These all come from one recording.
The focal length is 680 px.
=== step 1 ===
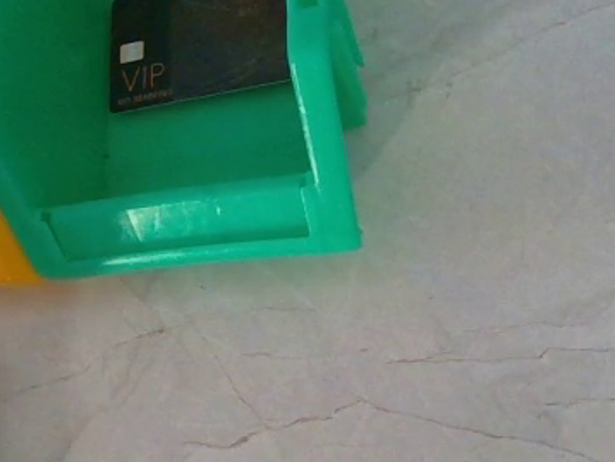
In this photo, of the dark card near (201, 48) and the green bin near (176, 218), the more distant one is the dark card.
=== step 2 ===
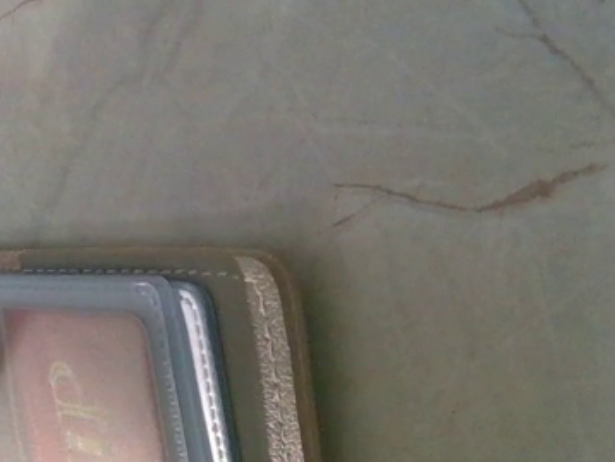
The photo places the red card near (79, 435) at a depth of 0.108 m.
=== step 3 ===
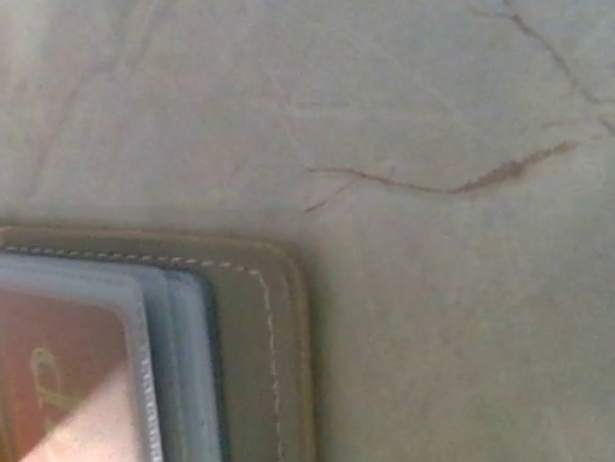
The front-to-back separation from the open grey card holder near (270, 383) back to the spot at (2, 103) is 0.025 m.
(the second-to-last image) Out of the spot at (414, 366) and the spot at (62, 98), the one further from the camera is the spot at (62, 98).
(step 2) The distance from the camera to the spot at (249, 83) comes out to 0.090 m.
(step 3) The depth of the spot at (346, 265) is 0.086 m.
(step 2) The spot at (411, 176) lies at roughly 0.081 m from the camera.
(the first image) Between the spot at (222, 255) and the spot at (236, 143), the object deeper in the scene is the spot at (236, 143).
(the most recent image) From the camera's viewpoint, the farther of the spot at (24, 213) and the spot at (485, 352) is the spot at (24, 213).
